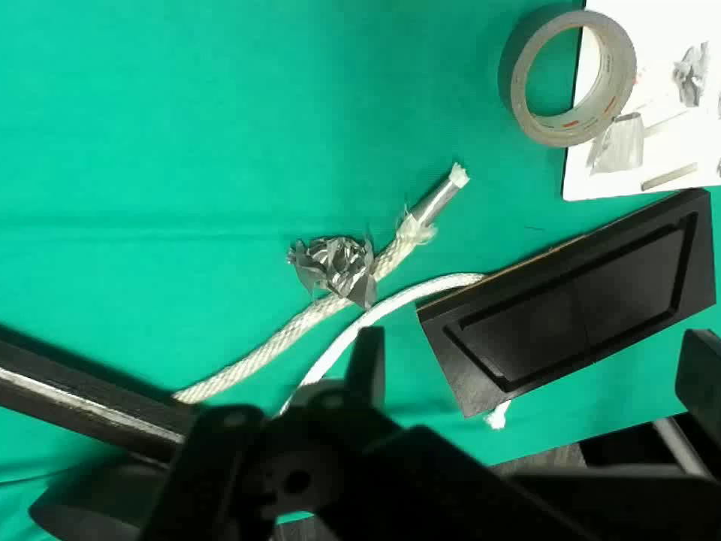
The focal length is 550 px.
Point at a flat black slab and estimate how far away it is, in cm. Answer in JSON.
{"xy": [571, 308], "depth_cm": 56.8}
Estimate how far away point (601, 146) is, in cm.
49.2
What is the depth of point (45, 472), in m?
0.548
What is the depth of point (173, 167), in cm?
44.0
